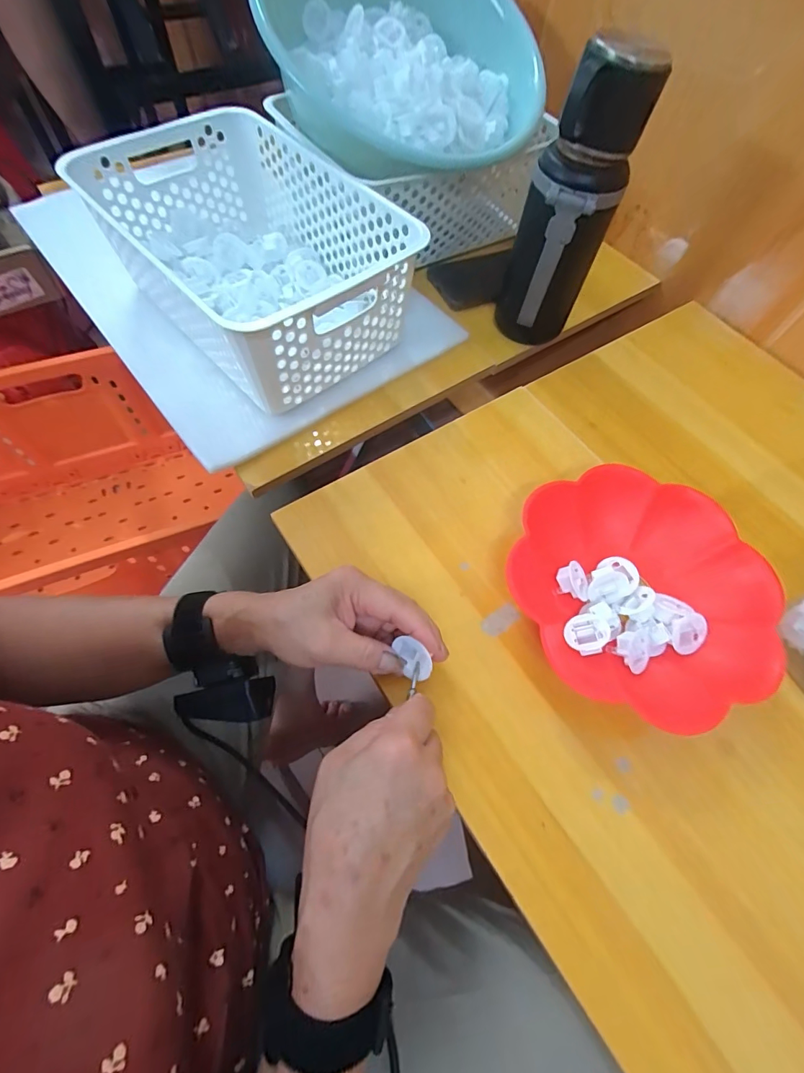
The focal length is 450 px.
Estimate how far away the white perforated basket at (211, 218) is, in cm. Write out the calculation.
Edges: (146, 129), (378, 359)
Physical size ~ 33.4 cm
Apparent size = sqrt((378 - 146)**2 + (359 - 129)**2) = 327 px
Depth = focal length * physical size / apparent size = 450 * 33.4 / 327 = 46.0 cm
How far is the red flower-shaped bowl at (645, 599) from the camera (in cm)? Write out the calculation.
Edges: (510, 594), (784, 594)
Physical size ~ 22.0 cm
Apparent size = 784 - 510 = 274 px
Depth = focal length * physical size / apparent size = 450 * 22.0 / 274 = 36.1 cm
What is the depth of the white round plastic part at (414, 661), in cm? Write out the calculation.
Edges: (403, 634), (423, 681)
Physical size ~ 3.5 cm
Apparent size = sqrt((423 - 403)**2 + (681 - 634)**2) = 51 px
Depth = focal length * physical size / apparent size = 450 * 3.5 / 51 = 30.9 cm
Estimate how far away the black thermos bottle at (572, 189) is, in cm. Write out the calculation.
Edges: (637, 39), (515, 343)
Physical size ~ 30.6 cm
Apparent size = sqrt((637 - 515)**2 + (343 - 39)**2) = 328 px
Depth = focal length * physical size / apparent size = 450 * 30.6 / 328 = 42.0 cm
